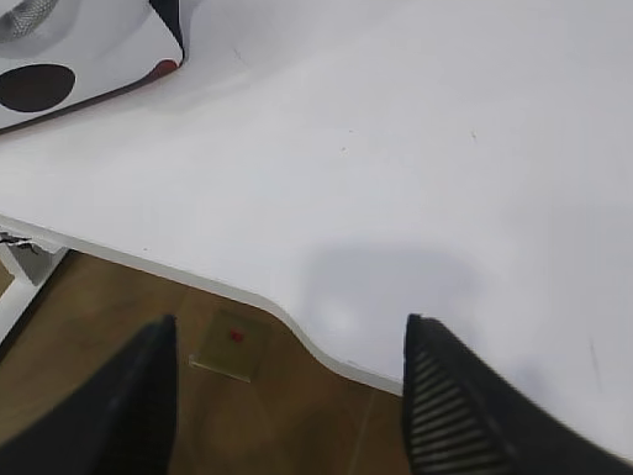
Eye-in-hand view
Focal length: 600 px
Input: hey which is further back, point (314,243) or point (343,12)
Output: point (343,12)
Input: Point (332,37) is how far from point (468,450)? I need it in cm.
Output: about 44.5 centimeters
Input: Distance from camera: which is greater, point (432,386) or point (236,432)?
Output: point (236,432)
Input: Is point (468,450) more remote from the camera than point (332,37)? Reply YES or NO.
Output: NO
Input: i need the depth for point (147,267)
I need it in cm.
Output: about 37.5 centimeters
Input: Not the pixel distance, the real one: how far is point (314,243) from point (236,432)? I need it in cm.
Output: about 87.6 centimeters
